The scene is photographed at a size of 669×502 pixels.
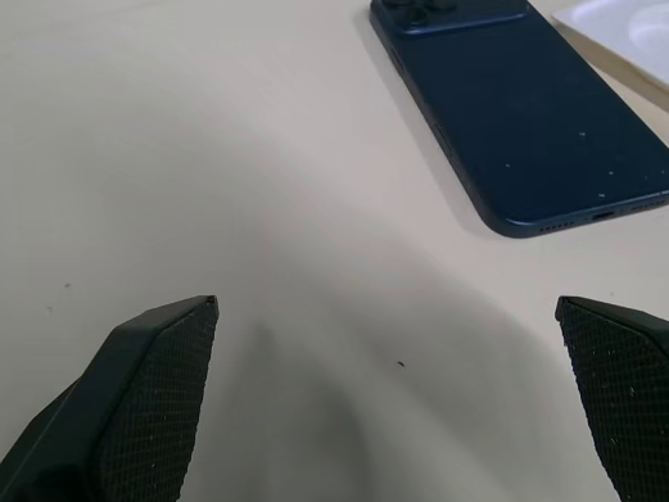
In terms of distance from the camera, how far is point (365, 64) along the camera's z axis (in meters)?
0.217

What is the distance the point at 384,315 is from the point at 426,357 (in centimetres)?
1.7

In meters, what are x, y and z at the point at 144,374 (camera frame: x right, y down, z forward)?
(-0.026, 0.017, 0.068)

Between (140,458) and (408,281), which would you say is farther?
(408,281)

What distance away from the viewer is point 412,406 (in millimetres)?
126

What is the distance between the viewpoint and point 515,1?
0.724ft

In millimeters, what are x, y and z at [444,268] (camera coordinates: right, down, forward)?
(33, 6, 151)

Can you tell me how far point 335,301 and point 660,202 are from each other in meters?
0.112

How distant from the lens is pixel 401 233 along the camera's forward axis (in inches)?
6.30

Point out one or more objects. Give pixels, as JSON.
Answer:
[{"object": "phone", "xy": [521, 113]}]

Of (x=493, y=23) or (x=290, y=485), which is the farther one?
(x=493, y=23)

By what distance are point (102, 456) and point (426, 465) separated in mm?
83

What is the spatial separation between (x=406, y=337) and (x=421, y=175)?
0.213 ft

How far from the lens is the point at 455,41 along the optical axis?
20.7 centimetres

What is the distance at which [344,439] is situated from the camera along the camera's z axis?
0.120m

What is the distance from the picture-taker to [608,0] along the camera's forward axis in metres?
0.233

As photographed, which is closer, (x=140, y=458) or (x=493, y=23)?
(x=140, y=458)

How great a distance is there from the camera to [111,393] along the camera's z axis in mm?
62
